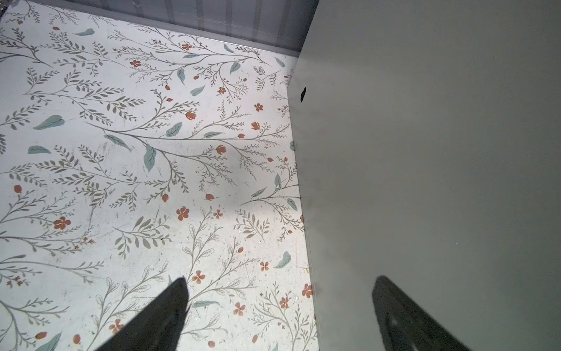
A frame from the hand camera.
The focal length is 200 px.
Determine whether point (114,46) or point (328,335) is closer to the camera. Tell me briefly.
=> point (328,335)
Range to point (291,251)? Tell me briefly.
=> About 28.5 centimetres.
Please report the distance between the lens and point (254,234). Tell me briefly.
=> The depth is 28.1 centimetres.
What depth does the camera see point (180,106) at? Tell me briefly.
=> Somewhere near 32.3 centimetres.
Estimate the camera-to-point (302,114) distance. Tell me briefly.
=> Close to 31.4 centimetres.
